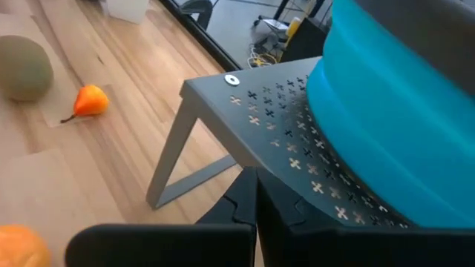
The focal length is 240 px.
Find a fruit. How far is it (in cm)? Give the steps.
Location: (27, 75)
Opposite edges: (26, 38), (26, 100)
Size in the image = 100 - 38 = 62 px
Physical size ≈ 6.2 cm
Distance = focal length × physical size / size in the image = 240 × 6.2 / 62 = 24.0 cm
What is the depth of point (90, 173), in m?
0.230
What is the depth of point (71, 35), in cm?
34.3
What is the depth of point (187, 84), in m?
0.133
